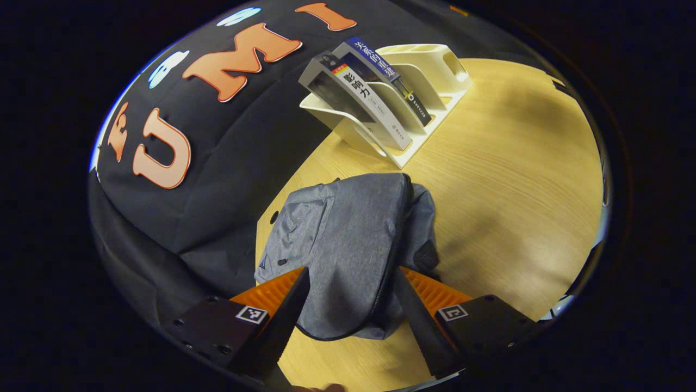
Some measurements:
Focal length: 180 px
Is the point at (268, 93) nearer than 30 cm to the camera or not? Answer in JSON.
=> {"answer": false}
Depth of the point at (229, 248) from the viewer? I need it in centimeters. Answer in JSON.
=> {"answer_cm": 71.0}
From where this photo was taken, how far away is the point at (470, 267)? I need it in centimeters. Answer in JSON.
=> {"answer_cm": 13.7}
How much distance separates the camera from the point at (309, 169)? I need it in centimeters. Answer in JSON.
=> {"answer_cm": 59.6}
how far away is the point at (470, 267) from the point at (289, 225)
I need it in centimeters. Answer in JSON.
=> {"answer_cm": 36.0}
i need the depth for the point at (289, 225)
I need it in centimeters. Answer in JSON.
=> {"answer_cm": 38.1}
